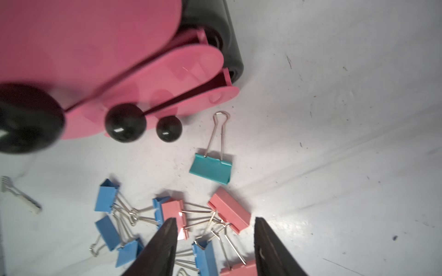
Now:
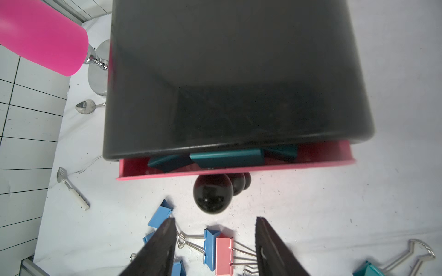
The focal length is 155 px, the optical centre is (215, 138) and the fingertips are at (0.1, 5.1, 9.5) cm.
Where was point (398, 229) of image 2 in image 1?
[351, 139]
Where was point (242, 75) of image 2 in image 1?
out of view
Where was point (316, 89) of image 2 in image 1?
out of view
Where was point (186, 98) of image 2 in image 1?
out of view
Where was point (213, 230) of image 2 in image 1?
[162, 197]
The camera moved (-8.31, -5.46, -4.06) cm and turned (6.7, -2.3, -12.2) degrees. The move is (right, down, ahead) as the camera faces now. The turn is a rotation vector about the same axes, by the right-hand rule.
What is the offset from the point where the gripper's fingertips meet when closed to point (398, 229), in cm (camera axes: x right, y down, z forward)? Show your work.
Match in image 1: (351, 139)
Lens distortion: small, but non-square pixels can throw off triangulation
Depth by eye ≈ 18.5 cm
Right of the camera ≈ 21.9 cm
Down from the camera ≈ 10.2 cm
From the fingertips = (right, down, depth) - fingertips = (21.9, 10.2, 18.5) - (0.1, 5.1, 9.5) = (21.8, 5.1, 9.0) cm
Between the fingers? no
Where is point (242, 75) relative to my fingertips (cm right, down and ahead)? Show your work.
Match in image 1: out of view, so can't triangulate
Depth by eye ≈ 9.4 cm
Right of the camera ≈ 1.6 cm
Down from the camera ≈ -3.5 cm
From the fingertips = (right, down, depth) - fingertips = (1.6, -3.5, 9.4) - (0.1, 5.1, 9.5) = (1.5, -8.6, -0.1) cm
Between the fingers? no
